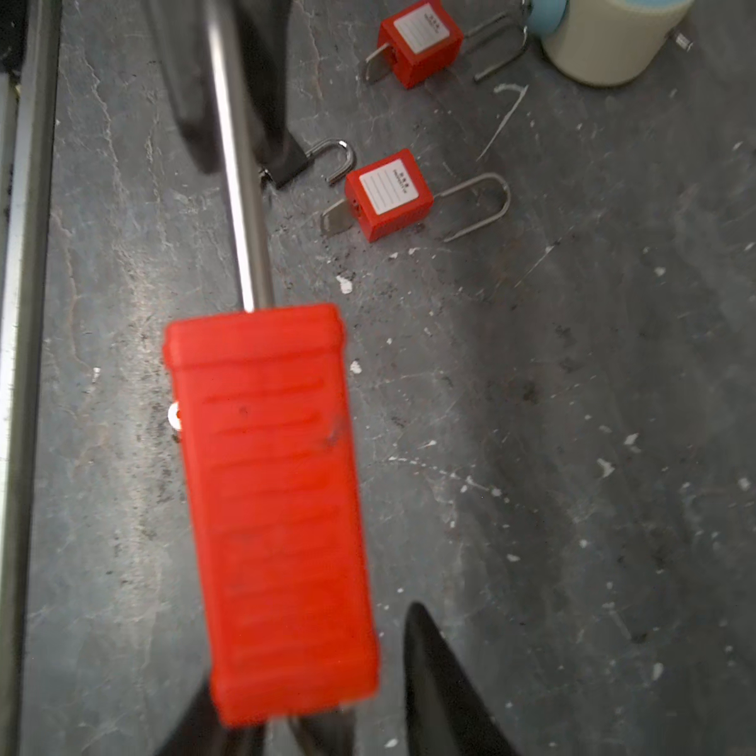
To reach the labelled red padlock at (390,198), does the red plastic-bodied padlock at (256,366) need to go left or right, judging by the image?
Right.
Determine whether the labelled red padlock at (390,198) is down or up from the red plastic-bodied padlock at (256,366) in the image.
Up.
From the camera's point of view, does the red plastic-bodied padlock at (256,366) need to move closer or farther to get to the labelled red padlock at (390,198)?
Farther.
